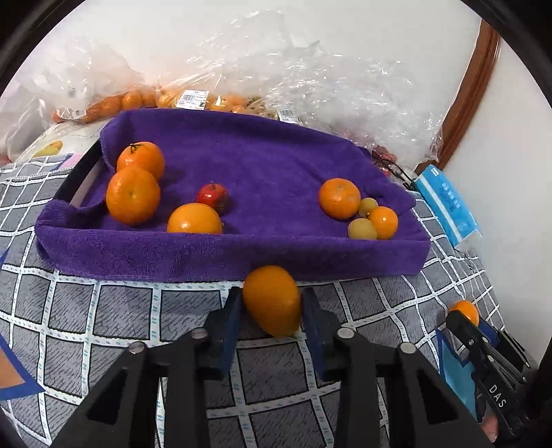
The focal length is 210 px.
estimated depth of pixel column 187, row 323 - 0.105m.
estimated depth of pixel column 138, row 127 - 0.189m.
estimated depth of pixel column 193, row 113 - 0.215m.
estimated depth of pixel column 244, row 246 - 0.110m.
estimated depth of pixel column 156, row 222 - 0.136m.
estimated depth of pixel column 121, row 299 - 0.098m.
